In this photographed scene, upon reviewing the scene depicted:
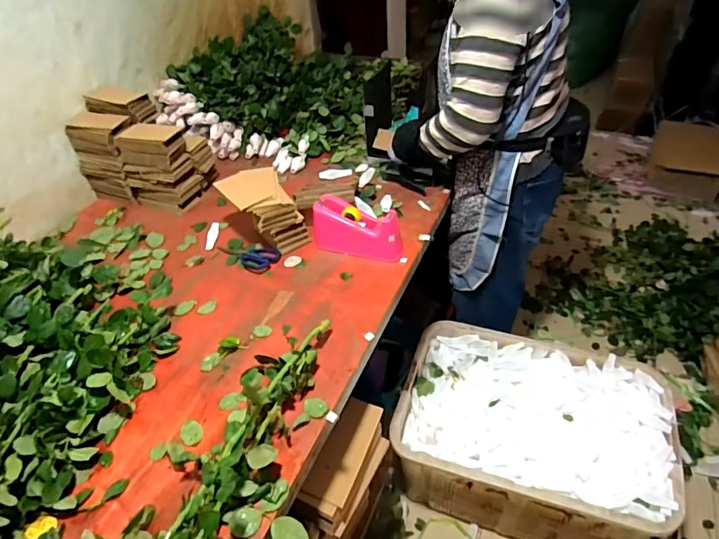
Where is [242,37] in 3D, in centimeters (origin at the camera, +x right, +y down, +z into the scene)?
(-44.1, -87.6, 180.1)

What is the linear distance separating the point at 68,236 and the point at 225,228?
404mm

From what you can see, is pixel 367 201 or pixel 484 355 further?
pixel 484 355

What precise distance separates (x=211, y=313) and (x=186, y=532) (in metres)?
0.441

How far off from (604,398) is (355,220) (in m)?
0.843

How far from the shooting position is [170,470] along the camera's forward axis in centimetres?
71.2

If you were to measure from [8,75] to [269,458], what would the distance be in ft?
3.546

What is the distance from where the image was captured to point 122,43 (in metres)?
1.326

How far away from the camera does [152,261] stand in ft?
3.580

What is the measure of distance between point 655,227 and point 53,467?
2.581 m

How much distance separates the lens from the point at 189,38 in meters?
1.510

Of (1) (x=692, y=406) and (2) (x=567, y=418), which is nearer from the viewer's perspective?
(2) (x=567, y=418)

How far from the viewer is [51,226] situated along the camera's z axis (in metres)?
1.235

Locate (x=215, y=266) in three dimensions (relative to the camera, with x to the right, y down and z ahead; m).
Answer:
(-0.325, -0.007, 1.077)

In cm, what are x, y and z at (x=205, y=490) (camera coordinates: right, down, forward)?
(-20.7, 29.7, 64.1)

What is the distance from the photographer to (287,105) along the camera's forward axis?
1636 mm

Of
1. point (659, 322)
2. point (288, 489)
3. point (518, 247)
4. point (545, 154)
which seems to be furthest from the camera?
point (659, 322)

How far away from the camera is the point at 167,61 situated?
145.4cm

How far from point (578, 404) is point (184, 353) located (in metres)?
1.016

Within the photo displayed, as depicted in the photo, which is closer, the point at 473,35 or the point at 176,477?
the point at 176,477

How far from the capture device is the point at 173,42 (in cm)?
145.9

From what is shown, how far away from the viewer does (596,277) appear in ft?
6.984

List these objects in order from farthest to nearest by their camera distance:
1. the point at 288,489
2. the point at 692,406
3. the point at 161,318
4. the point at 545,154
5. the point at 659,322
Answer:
1. the point at 659,322
2. the point at 692,406
3. the point at 545,154
4. the point at 161,318
5. the point at 288,489
